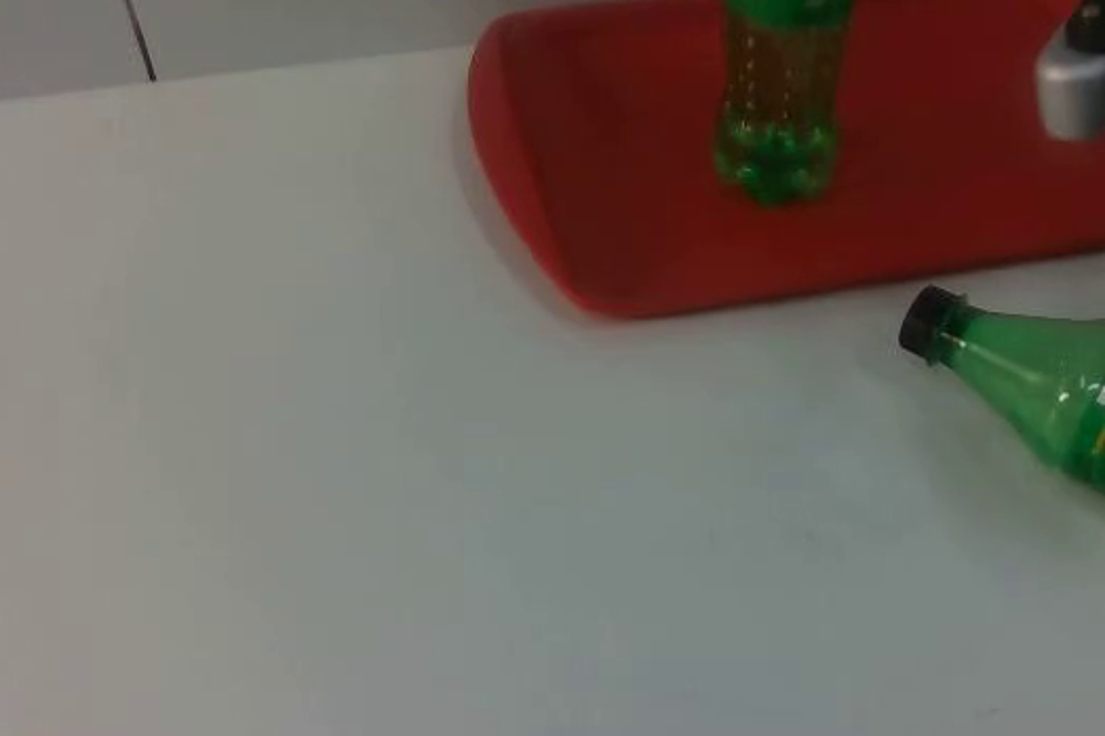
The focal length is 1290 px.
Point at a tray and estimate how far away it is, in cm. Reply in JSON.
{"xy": [633, 260], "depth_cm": 60.8}
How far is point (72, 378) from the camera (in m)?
0.560
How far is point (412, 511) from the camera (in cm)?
51.4
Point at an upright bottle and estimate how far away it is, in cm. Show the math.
Pixel: (779, 91)
Edges: (723, 89), (833, 96)
Span in pixels = √((833 − 723)² + (96 − 89)²) = 110 px
True span ≈ 5.1 cm
Distance = focal length × true span ÷ span in pixels = 1290 × 5.1 ÷ 110 = 59.8 cm
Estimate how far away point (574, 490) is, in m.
0.523
